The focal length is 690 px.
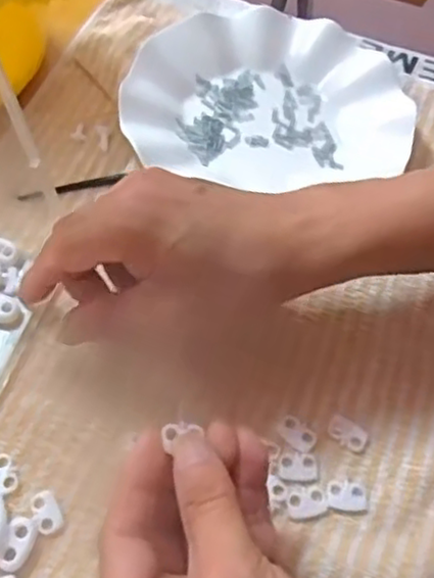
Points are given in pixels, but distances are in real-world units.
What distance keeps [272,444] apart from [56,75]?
0.964 feet

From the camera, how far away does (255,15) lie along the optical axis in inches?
19.17

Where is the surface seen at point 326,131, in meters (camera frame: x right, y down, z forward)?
(0.071, -0.105, 0.455)

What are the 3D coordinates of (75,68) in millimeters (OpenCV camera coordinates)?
(-100, -155, 464)

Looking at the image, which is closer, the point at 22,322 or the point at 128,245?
the point at 128,245

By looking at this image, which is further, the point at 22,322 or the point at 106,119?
the point at 106,119

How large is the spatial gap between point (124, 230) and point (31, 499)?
135mm

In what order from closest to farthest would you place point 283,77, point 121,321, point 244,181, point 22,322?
point 121,321
point 22,322
point 244,181
point 283,77

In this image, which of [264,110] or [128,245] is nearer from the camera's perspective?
[128,245]

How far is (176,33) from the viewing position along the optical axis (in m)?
0.466

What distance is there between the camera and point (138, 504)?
10.91 inches

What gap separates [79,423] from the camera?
0.345m

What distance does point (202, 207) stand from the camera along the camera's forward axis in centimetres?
30.9

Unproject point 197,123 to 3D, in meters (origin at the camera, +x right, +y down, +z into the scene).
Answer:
(-0.013, -0.111, 0.448)

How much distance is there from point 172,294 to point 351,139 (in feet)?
0.673

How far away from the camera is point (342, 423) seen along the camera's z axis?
0.356 metres

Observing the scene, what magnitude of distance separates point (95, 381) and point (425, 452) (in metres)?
0.166

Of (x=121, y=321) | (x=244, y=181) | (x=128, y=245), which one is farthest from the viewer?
(x=244, y=181)

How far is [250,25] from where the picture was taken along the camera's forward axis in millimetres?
485

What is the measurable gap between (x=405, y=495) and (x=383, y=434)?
29mm

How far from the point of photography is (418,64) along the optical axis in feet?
1.657

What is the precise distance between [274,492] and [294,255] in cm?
11.2

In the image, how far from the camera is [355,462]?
1.145 feet
